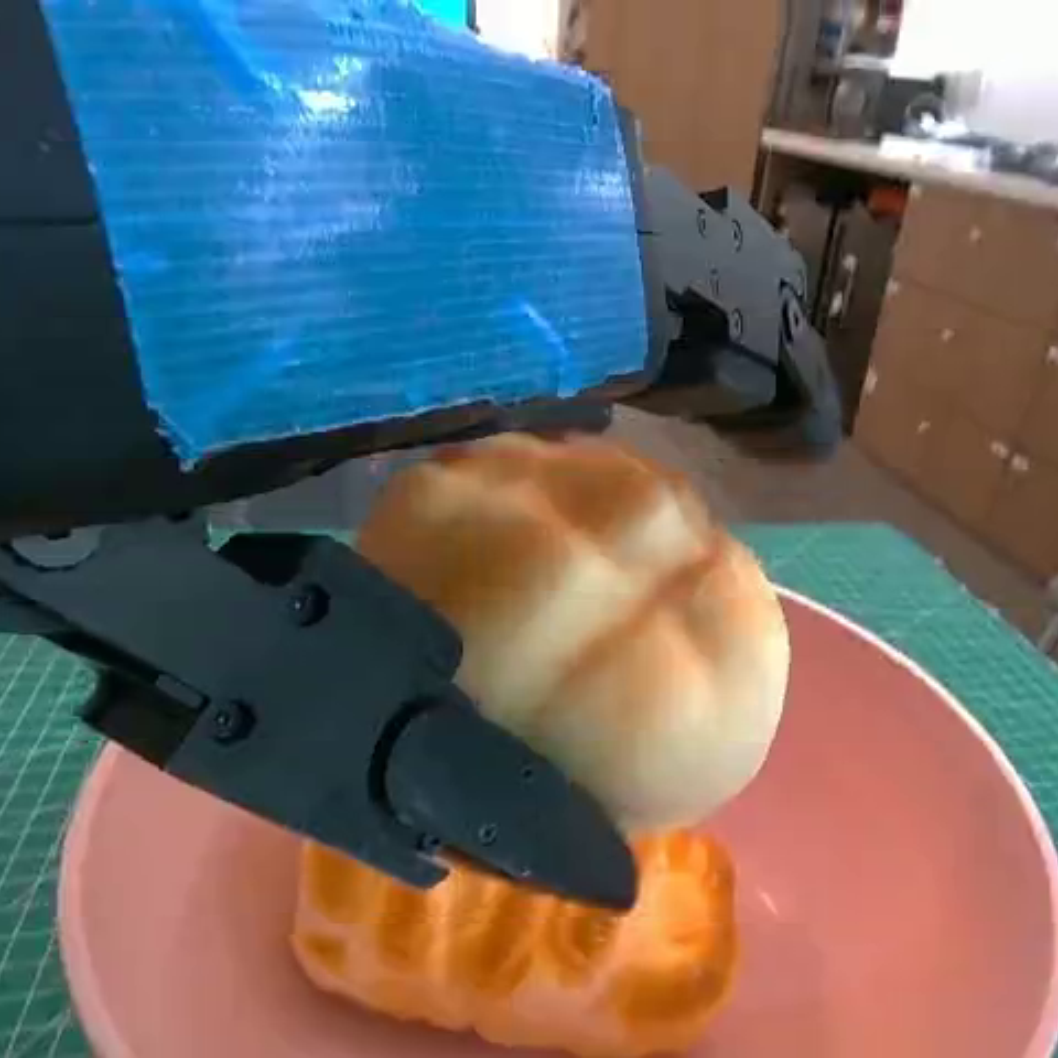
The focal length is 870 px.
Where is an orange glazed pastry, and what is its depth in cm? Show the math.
Position in the image: (510, 951)
Opposite edges: (297, 957), (739, 941)
Size in the image = sqrt((739 - 297)**2 + (957 - 941)**2) = 442 px
True size ~ 10.1 cm
Depth = focal length * true size / size in the image = 870 * 10.1 / 442 = 19.9 cm
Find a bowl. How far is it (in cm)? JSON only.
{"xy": [918, 884], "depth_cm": 21.7}
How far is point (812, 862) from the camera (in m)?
0.250
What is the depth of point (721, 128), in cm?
318.8
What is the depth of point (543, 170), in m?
0.076
